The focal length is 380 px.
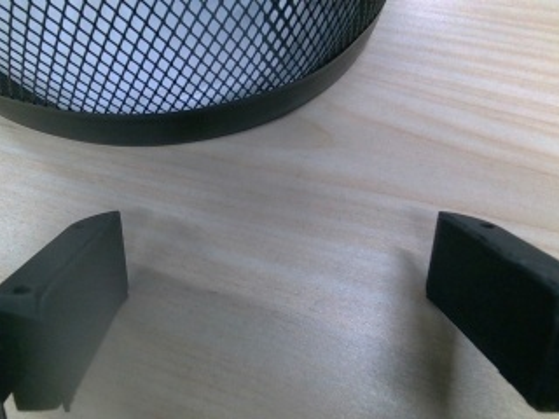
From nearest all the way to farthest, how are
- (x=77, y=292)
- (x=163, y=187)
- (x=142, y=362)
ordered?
1. (x=77, y=292)
2. (x=142, y=362)
3. (x=163, y=187)

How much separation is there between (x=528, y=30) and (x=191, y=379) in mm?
185

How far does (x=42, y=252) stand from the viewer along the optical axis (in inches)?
2.64

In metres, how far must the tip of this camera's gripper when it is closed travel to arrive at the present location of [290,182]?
0.02

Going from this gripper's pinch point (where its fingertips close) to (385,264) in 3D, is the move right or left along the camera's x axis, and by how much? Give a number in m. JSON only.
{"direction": "right", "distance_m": 0.032}

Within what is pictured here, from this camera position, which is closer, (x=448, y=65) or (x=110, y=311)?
(x=110, y=311)

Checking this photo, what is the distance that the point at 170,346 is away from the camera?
3.72 inches

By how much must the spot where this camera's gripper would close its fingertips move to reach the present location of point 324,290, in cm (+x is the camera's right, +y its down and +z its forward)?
(1.4, 1.6, -0.7)

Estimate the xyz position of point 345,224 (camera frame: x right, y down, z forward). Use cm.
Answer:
(1.9, 0.4, 11.6)

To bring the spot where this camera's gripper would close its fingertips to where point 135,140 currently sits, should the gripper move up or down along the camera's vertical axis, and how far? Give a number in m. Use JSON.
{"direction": "up", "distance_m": 0.029}

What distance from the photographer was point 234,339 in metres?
0.10

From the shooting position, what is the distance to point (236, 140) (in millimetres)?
127

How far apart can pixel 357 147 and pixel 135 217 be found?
7.5cm

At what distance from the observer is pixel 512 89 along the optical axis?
0.486ft

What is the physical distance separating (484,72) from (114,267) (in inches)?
5.89

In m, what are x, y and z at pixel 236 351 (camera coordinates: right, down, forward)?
(-0.011, 0.036, 0.096)

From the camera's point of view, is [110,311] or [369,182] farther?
[369,182]

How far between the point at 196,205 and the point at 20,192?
2.18 inches

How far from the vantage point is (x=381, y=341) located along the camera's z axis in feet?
0.33

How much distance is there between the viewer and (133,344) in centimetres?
9.4

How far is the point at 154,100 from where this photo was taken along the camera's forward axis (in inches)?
4.49

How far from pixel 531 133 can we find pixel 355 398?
109 mm

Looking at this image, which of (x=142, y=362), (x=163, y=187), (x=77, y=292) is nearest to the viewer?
(x=77, y=292)

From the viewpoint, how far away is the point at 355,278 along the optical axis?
0.11 metres

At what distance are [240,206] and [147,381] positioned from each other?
5.4cm

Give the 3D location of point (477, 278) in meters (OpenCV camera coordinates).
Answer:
(0.039, 0.014, 0.078)

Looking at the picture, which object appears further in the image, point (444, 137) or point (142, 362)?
point (444, 137)
